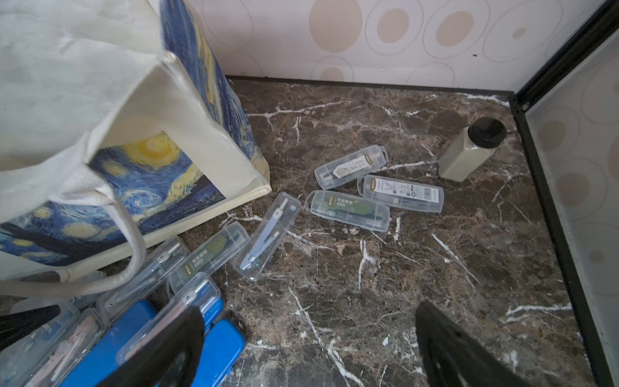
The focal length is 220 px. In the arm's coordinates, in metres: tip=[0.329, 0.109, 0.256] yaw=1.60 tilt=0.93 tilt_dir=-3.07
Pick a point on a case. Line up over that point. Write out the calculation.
Case: at (250, 262)
Going straight down, the gripper lands at: (318, 312)
Gap right in the image ≈ -0.104 m
Gap up in the image ≈ 0.062 m
Image right, in the arm's axes = (cos(yaw), sin(yaw)) = (cos(1.60), sin(1.60)) = (-0.029, 1.000)
Image up, in the arm's axes = (-sin(yaw), cos(yaw)) = (-1.000, -0.029)
Move = gap right × image right + gap up × image up = -0.104 × (-0.029, 1.000) + 0.062 × (-1.000, -0.029) = (-0.059, -0.106) m
Goal = tip + move = (0.329, 0.109) + (-0.059, -0.106) = (0.270, 0.003) m
Length of the move = √((-0.059)² + (-0.106)²) = 0.121 m
Already lined up (within 0.02 m)? 0.121 ≥ 0.02, so no
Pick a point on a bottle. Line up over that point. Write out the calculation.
Bottle: at (478, 140)
Going straight down, the gripper lands at: (318, 312)
Gap right in the image ≈ 0.223 m
Gap up in the image ≈ 0.198 m
Image right, in the arm's axes = (cos(yaw), sin(yaw)) = (cos(1.60), sin(1.60)) = (-0.029, 1.000)
Image up, in the arm's axes = (-sin(yaw), cos(yaw)) = (-1.000, -0.029)
Move = gap right × image right + gap up × image up = 0.223 × (-0.029, 1.000) + 0.198 × (-1.000, -0.029) = (-0.204, 0.217) m
Goal = tip + move = (0.329, 0.109) + (-0.204, 0.217) = (0.125, 0.326) m
Length of the move = √((-0.204)² + 0.217²) = 0.298 m
Already lined up (within 0.02 m)? 0.298 ≥ 0.02, so no
